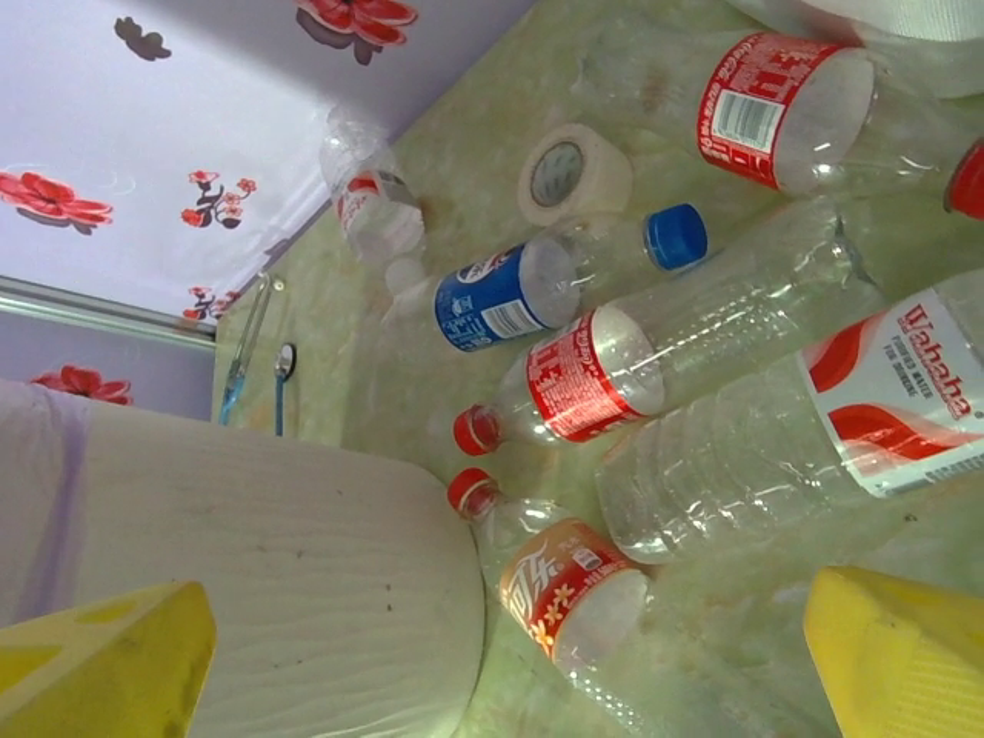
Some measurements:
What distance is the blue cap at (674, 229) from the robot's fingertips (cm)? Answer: 24.5 cm.
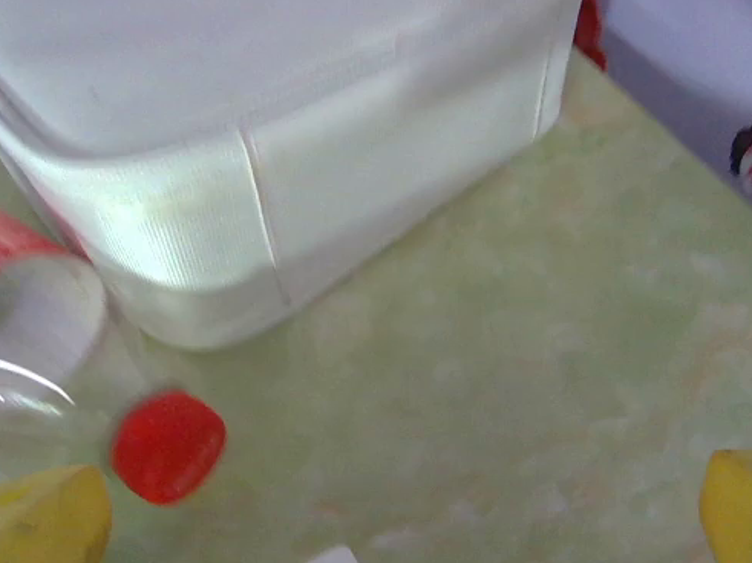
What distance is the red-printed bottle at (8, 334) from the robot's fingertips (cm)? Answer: 15.0 cm.
